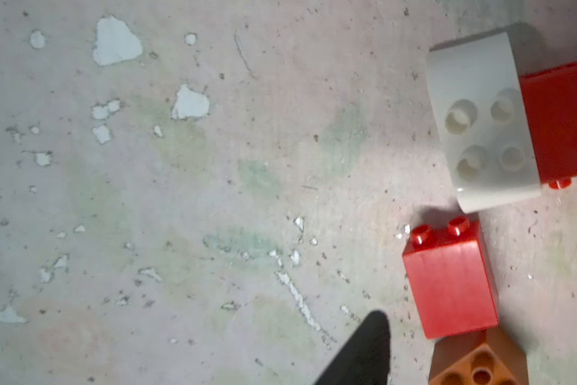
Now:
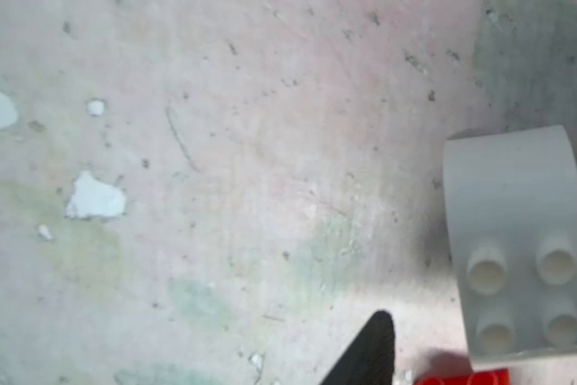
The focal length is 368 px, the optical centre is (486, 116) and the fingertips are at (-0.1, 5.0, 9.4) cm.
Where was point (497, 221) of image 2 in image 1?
[459, 83]
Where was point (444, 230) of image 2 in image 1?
[424, 109]
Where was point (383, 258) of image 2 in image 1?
[382, 135]
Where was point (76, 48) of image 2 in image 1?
out of view
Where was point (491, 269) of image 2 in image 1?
[459, 116]
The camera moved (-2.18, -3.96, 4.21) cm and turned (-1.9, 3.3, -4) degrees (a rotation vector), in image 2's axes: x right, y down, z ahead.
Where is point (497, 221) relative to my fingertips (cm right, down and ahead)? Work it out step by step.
Same point in image 1: (459, 83)
Lens distortion: small
Without the rotation = (459, 83) rotated by (1.9, -3.3, 4) degrees = (440, 68)
Parallax in y = 68 - 221 = -153 px
Pixels from centre = 68 - 116 = -48 px
Depth = (focal length · move down - pixels from centre · move ahead) / parallax = (368 · (-3.96) - (-48) · 4.21) / (-153) = (-1457.28 - (-202.08)) / (-153) = -1255.2 / (-153) = 8.2 cm
Right of the camera ≈ 0.2 cm
Down from the camera ≈ 2.2 cm
Offset = (right, down, depth) - fingertips = (0.2, 2.2, 8.2) - (-0.1, 5.0, 9.4) = (0.3, -2.8, -1.2) cm
Between the fingers? no
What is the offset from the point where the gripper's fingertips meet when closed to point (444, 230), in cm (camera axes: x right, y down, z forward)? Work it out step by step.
Same point in image 1: (424, 109)
Lens distortion: small
Without the rotation = (424, 109) rotated by (1.9, -3.3, 4) degrees = (403, 92)
Parallax in y = 92 - 230 = -138 px
Pixels from centre = 92 - 116 = -24 px
Depth = (focal length · move down - pixels from centre · move ahead) / parallax = (368 · (-3.96) - (-24) · 4.21) / (-138) = (-1457.28 - (-101.04)) / (-138) = -1356.24 / (-138) = 9.8 cm
Right of the camera ≈ -1.2 cm
Down from the camera ≈ 2.9 cm
Offset = (right, down, depth) - fingertips = (-1.2, 2.9, 9.8) - (-0.1, 5.0, 9.4) = (-1.1, -2.1, 0.4) cm
Between the fingers? maybe
